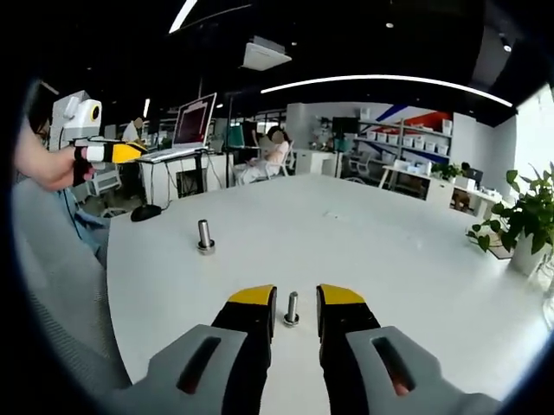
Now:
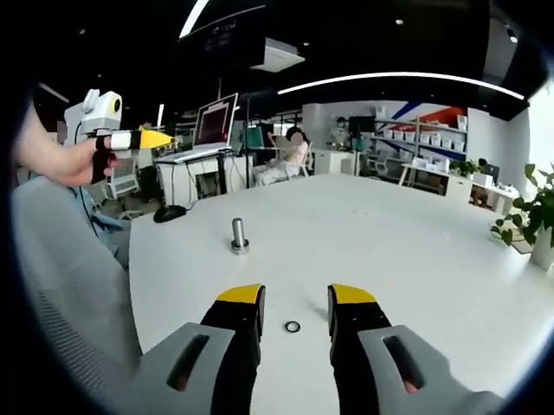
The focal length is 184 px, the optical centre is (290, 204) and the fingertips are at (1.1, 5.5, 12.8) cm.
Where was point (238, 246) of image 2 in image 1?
[204, 247]
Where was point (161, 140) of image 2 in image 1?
[131, 154]
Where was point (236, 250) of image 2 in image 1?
[202, 250]
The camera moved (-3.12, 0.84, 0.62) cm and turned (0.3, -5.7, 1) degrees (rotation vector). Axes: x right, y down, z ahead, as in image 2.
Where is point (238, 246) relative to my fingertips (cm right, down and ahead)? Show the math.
Match in image 1: (204, 247)
Lens distortion: too large to triangulate
Estimated depth ≈ 31.2 cm
Right of the camera ≈ -9.3 cm
Down from the camera ≈ 7.6 cm
Offset = (right, down, depth) − fingertips = (-9.3, 7.6, 31.2) − (1.1, 5.5, 12.8) = (-10.4, 2.1, 18.4) cm
Between the fingers? no
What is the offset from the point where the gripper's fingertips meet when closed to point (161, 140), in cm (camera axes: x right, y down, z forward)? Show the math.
Match in image 1: (131, 154)
Lens distortion: too large to triangulate
Estimated depth ≈ 21.1 cm
Right of the camera ≈ -19.2 cm
Down from the camera ≈ -9.6 cm
Offset = (right, down, depth) − fingertips = (-19.2, -9.6, 21.1) − (1.1, 5.5, 12.8) = (-20.3, -15.1, 8.3) cm
Between the fingers? no
